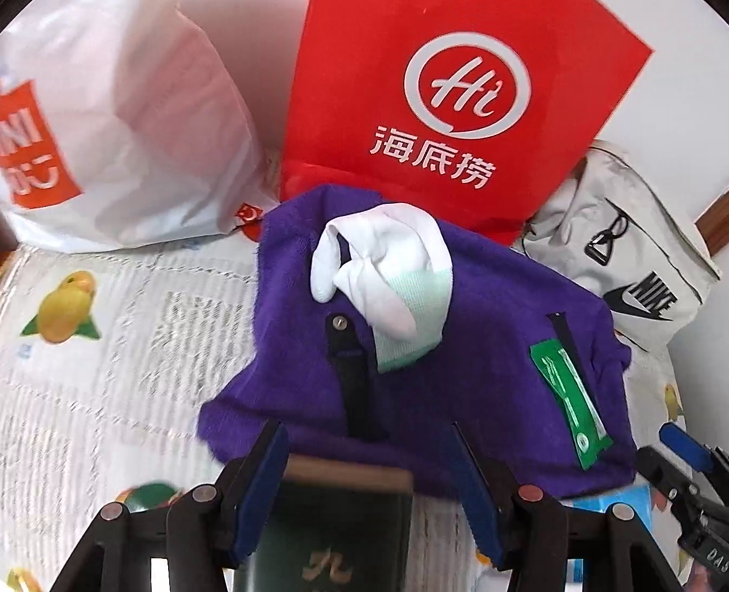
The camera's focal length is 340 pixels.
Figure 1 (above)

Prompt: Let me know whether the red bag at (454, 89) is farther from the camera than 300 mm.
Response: No

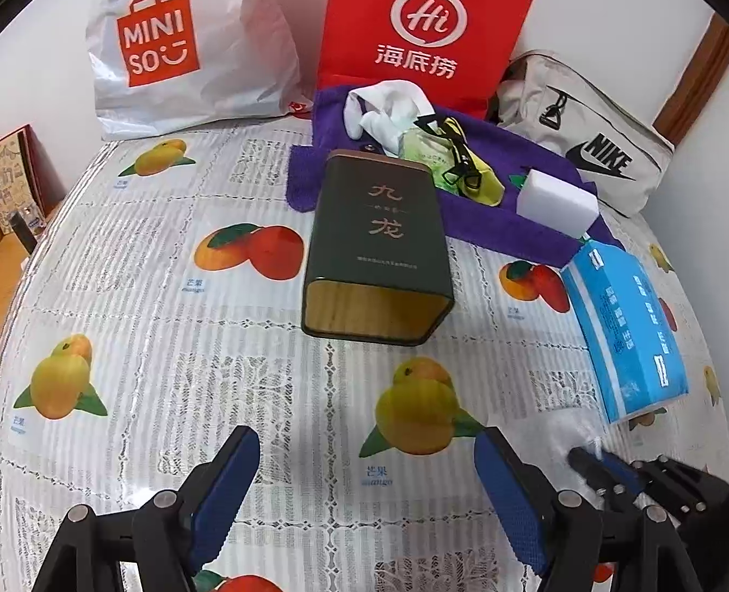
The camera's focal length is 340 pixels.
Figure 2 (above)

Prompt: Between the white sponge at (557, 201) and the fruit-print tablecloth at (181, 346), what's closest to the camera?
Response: fruit-print tablecloth

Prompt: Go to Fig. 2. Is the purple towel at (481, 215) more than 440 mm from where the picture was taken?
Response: No

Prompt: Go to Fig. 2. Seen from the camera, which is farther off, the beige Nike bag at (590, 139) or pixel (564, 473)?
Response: beige Nike bag at (590, 139)

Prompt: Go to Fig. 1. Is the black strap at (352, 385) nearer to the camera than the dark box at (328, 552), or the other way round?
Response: dark box

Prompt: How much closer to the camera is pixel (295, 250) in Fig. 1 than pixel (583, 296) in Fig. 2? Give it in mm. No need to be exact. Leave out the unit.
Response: 38

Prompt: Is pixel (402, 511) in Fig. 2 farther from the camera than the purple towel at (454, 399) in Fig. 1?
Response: No

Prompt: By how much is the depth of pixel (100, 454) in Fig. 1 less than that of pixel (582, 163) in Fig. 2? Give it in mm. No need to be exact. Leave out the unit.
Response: 253

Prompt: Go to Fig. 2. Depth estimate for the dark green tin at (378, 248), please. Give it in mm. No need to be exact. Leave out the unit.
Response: 175

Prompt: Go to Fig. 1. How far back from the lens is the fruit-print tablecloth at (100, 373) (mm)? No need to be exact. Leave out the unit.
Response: 172

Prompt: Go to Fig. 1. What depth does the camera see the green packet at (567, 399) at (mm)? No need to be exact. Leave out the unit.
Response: 256

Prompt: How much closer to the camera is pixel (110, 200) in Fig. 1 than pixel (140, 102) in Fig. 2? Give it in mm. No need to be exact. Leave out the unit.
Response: 100

